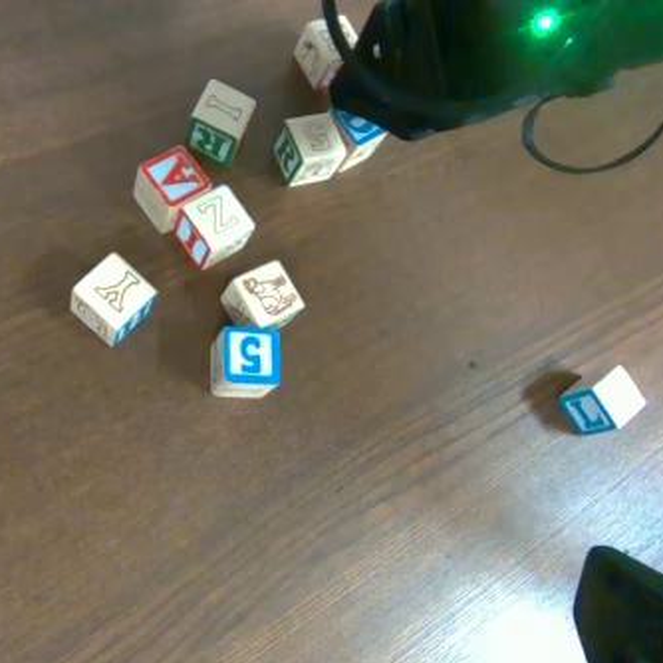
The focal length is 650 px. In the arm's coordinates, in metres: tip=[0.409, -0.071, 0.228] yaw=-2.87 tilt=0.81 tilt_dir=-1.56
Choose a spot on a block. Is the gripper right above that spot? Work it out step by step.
Block: at (112, 296)
Spot straight below the gripper: (134, 574)
Offset right in the picture ≈ -0.023 m
Offset up in the picture ≈ 0.130 m
Picture right, in the arm's axes = (cos(yaw), sin(yaw)) = (cos(-2.87), sin(-2.87)) = (-0.963, -0.268)
Picture up, in the arm's axes = (-sin(yaw), cos(yaw)) = (0.268, -0.963)
Move = offset right × picture right + offset up × picture up = -0.023 × (-0.963, -0.268) + 0.130 × (0.268, -0.963) = (0.057, -0.119) m
Goal = tip + move = (0.409, -0.071) + (0.057, -0.119) = (0.466, -0.190) m
Distance to move = √(0.057² + (-0.119)²) = 0.132 m
Lined up (within 0.02 m)? 0.132 ≥ 0.02, so no
